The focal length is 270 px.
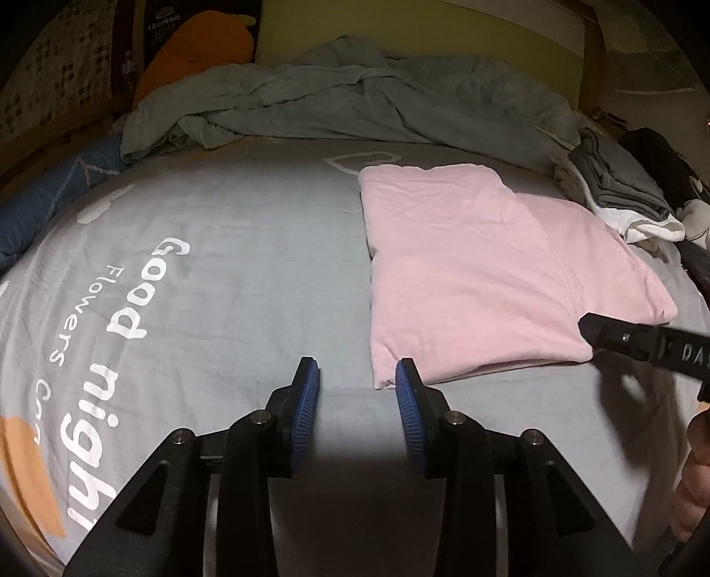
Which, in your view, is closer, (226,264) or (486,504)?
(486,504)

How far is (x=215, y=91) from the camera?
43.6cm

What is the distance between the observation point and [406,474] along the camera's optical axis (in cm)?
8.5

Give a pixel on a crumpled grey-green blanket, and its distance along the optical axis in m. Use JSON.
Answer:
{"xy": [355, 98], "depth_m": 0.458}

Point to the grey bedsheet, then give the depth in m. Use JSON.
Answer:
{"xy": [222, 275], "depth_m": 0.158}

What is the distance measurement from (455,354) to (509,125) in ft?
1.859

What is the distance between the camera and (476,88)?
55.0 cm

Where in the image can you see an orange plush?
[195, 49]

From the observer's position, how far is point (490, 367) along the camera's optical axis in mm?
118

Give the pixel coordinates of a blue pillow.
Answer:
(49, 200)

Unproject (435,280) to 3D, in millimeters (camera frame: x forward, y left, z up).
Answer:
(139, -43, 9)

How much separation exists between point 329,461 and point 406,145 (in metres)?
0.507

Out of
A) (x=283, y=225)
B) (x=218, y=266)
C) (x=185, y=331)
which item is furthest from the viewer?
(x=283, y=225)

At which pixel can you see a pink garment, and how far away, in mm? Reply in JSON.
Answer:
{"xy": [488, 275], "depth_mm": 141}

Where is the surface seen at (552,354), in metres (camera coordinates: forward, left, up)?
(0.112, -0.103, -0.030)

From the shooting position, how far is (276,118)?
0.473 meters

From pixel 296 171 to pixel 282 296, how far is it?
8.84 inches

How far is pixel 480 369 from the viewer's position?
0.117m

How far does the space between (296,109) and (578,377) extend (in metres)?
0.629

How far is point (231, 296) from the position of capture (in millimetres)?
146

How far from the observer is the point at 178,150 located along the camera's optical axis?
0.445 meters

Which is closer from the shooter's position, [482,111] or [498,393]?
[498,393]
